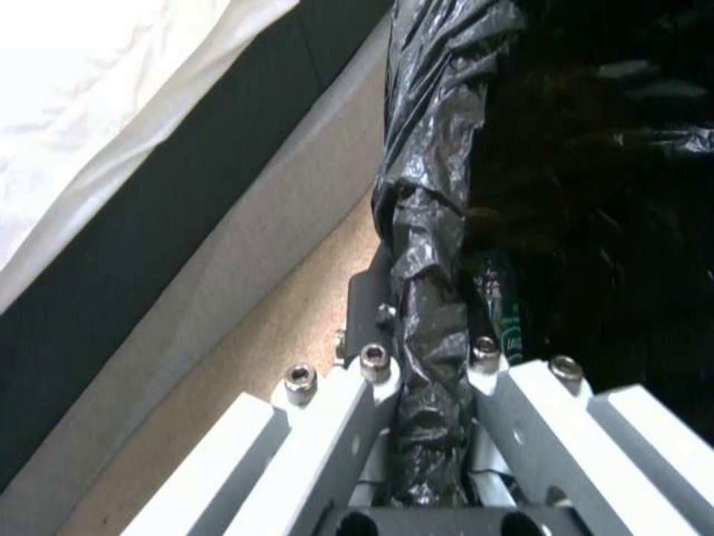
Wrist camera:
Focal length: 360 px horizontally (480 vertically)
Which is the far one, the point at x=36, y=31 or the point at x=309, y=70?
point at x=309, y=70
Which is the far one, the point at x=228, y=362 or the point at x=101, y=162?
point at x=228, y=362
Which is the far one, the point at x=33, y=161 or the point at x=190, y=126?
point at x=190, y=126
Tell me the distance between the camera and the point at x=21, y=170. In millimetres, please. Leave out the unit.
303
